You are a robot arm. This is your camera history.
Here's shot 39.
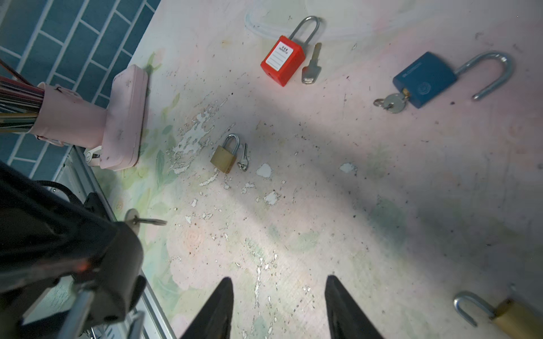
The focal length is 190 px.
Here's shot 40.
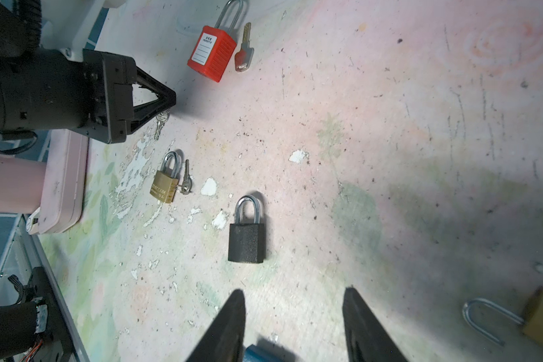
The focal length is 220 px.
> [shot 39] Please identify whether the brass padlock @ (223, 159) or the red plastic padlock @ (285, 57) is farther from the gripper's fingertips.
red plastic padlock
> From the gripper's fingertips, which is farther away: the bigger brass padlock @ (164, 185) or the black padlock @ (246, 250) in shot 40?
bigger brass padlock
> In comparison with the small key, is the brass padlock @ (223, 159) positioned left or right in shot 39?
left
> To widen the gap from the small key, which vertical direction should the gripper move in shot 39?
down
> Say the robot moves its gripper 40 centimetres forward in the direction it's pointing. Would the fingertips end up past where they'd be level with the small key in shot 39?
yes
